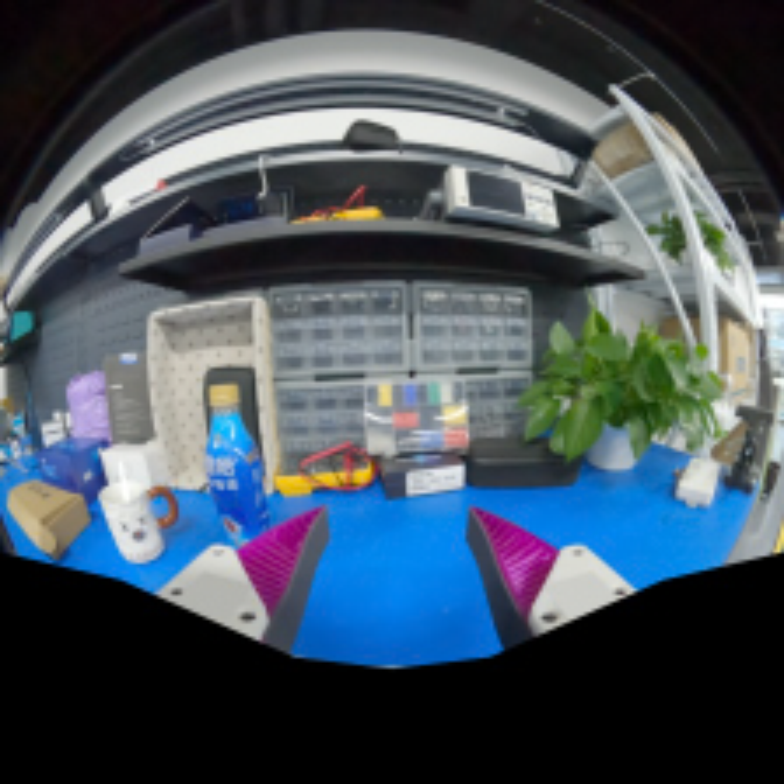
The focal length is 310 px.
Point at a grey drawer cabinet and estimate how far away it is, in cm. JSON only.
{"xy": [397, 344], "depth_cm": 59.8}
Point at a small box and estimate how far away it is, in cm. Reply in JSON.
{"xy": [418, 428], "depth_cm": 56.2}
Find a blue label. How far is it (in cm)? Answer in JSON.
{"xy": [232, 467], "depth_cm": 24.4}
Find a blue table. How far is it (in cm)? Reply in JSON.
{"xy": [393, 561], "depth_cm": 31.9}
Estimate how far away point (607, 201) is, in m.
0.665
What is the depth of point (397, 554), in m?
0.334
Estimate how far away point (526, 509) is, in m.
0.417
